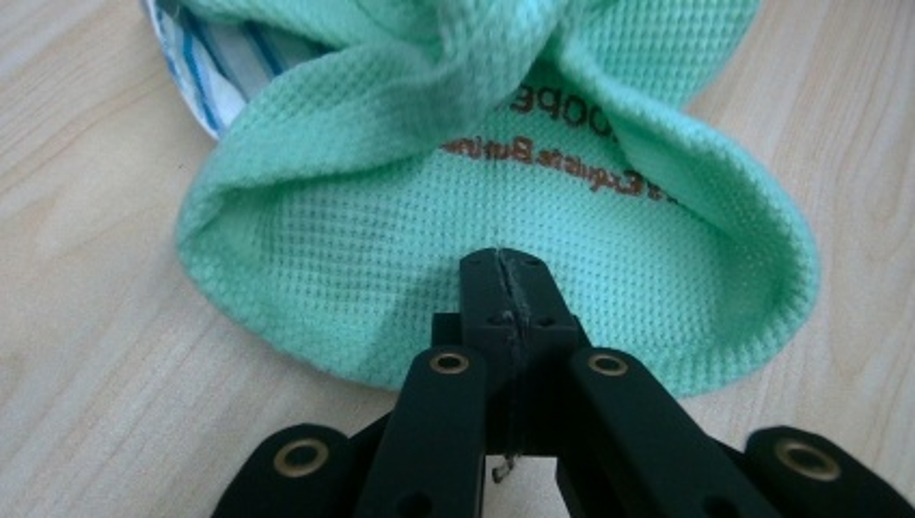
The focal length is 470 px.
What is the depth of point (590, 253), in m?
0.103
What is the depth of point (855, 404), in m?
0.119
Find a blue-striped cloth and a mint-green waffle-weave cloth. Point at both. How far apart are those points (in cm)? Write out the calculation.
Blue-striped cloth: pixel (227, 59), depth: about 10.8 cm
Mint-green waffle-weave cloth: pixel (482, 130), depth: about 10.7 cm
Gap across the image: about 6.1 cm
Depth gap = 10.8 - 10.7 = 0.1 cm
Total distance = sqrt(gap across the image^2 + depth gap^2) = sqrt(6.1^2 + 0.1^2) = 6.1 cm
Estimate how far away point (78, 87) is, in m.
0.120
